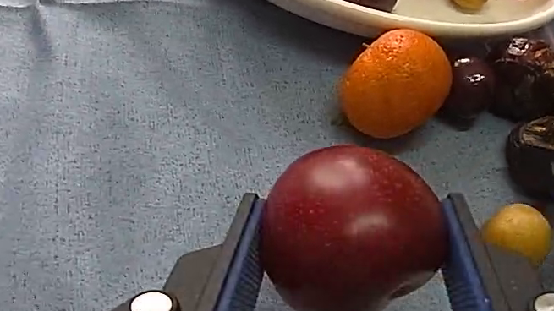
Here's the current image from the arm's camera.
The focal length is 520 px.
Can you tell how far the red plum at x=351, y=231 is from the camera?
Somewhere near 0.100 m.
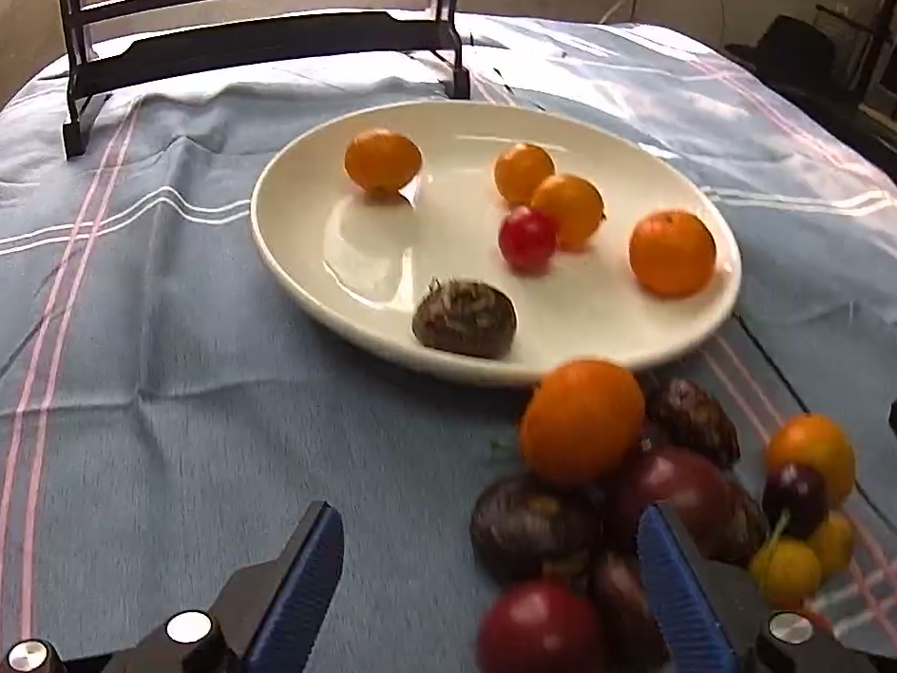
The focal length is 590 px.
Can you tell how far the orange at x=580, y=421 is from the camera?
Somewhere near 0.175 m.
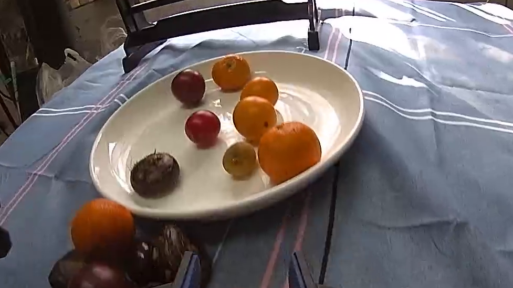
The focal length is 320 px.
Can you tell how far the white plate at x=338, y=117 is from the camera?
Somewhere near 0.273 m.
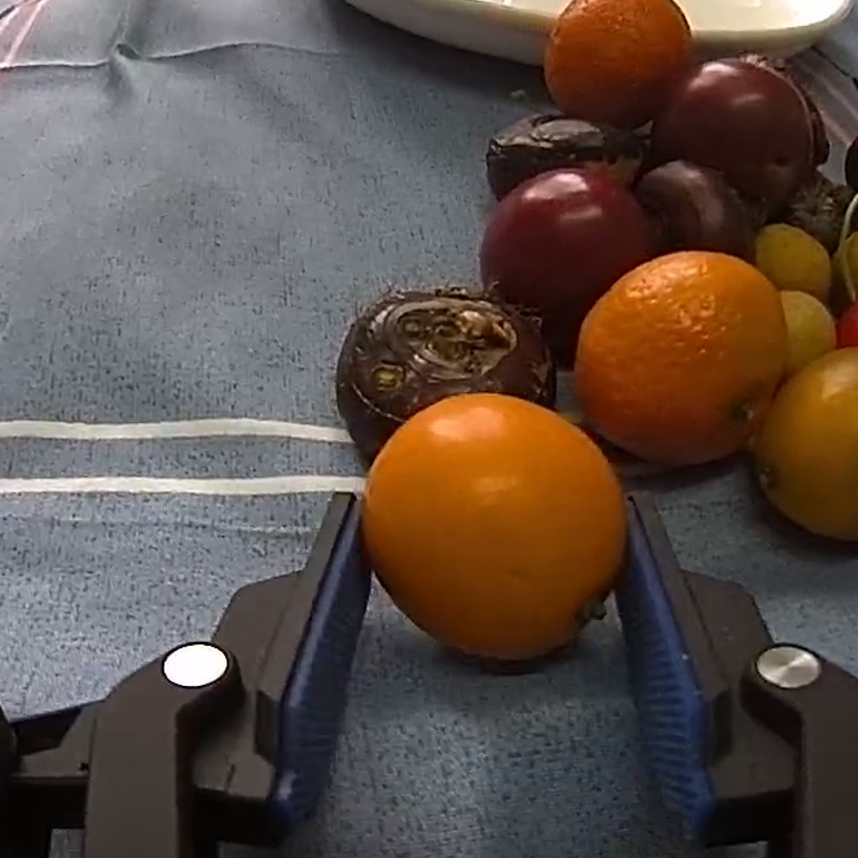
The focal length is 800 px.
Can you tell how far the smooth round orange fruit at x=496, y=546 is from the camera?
Somewhere near 0.099 m.
